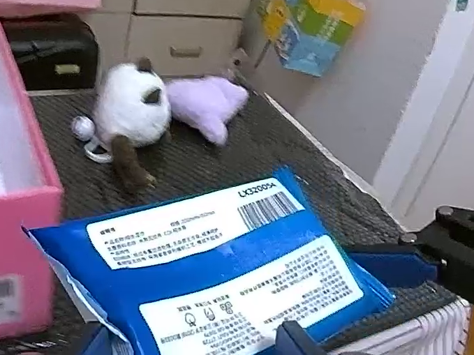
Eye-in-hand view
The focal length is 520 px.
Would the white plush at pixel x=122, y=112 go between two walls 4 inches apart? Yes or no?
Yes

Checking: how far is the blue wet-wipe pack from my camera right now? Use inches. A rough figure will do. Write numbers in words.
Seven inches

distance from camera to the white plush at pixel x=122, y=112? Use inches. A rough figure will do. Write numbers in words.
Eighteen inches

